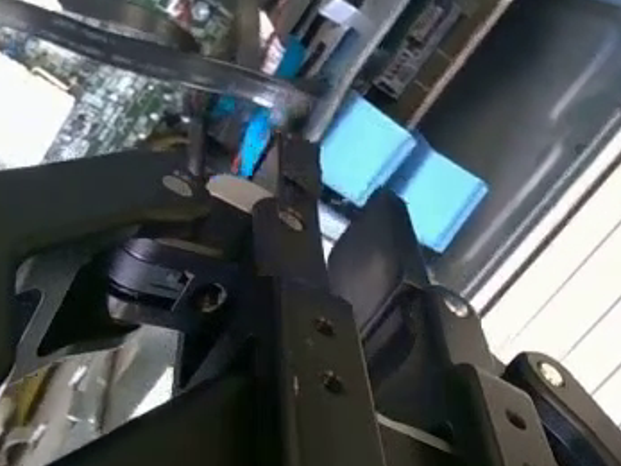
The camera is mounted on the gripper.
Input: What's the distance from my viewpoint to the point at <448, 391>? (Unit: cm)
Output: Estimated at 9.9 centimetres.
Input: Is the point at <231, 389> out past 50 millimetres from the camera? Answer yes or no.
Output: Yes.
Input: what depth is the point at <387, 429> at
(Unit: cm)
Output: I'd say 8.9 centimetres.
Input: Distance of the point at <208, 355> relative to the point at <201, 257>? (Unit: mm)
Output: approx 16 millimetres
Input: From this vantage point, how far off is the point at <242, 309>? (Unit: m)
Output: It's roughly 0.102 metres from the lens.
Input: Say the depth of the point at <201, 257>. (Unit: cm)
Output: That's 11.0 centimetres.
